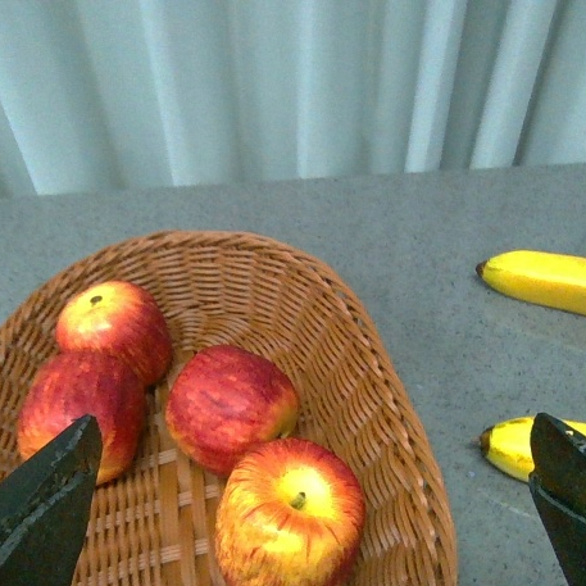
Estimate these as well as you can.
Distance the end effector must still advance to draw even with the apples @ (x=289, y=519) (mm)?
=> roughly 65 mm
Measure how far the apples @ (x=289, y=519) sits above or below the gripper's centerline in the wrist view. Give it in mm.
=> down: 111 mm
